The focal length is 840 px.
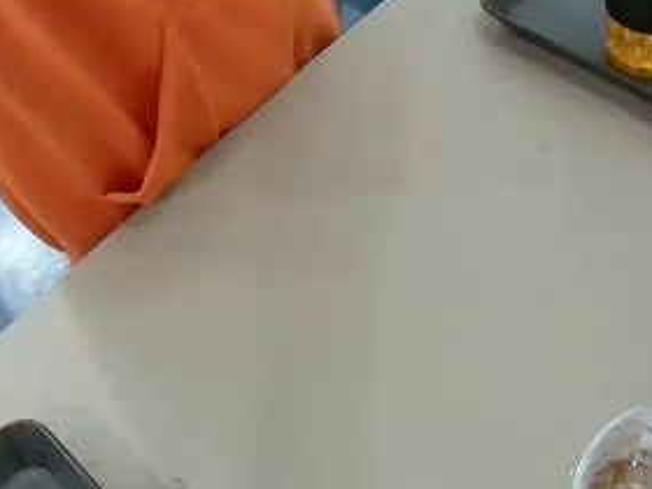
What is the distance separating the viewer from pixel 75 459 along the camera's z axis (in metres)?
0.52

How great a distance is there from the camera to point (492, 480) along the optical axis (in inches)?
18.93

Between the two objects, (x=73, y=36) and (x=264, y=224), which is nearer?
(x=73, y=36)

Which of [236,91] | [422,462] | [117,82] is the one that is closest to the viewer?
[422,462]

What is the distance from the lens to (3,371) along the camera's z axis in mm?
564

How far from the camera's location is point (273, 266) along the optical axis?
1.920ft

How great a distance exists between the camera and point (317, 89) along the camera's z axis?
2.223 ft

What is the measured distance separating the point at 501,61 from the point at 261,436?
0.36m

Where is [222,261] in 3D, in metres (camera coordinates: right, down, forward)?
(-0.073, 0.012, 0.594)

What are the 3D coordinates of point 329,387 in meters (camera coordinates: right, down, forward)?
(0.003, 0.090, 0.529)

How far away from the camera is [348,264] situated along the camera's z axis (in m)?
0.58

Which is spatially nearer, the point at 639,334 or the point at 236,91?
the point at 639,334

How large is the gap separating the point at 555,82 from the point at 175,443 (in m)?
0.40

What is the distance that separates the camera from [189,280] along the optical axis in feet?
1.93

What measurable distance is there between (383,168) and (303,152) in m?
0.06

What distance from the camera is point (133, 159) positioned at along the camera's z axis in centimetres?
61.7

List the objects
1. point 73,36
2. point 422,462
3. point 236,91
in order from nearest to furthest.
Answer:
1. point 422,462
2. point 73,36
3. point 236,91

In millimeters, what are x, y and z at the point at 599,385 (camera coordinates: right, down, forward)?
(172, 85, 506)

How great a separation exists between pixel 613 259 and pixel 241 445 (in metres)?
0.28

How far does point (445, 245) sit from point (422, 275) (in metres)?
0.03

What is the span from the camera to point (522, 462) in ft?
1.59

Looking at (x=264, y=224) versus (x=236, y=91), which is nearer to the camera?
(x=264, y=224)

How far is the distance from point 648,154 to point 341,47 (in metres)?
0.27
